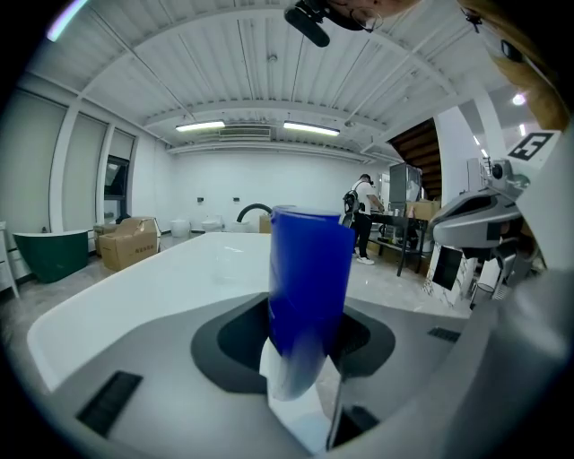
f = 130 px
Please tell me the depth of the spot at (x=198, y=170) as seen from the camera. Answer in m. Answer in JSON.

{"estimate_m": 3.330}

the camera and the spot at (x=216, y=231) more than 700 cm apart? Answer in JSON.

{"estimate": false}

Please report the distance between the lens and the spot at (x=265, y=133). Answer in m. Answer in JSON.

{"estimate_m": 2.760}

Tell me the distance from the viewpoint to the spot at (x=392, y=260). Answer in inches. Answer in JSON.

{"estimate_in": 87.0}

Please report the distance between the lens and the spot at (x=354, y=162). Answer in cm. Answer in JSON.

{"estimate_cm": 383.6}

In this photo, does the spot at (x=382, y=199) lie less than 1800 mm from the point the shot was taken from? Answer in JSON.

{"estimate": false}

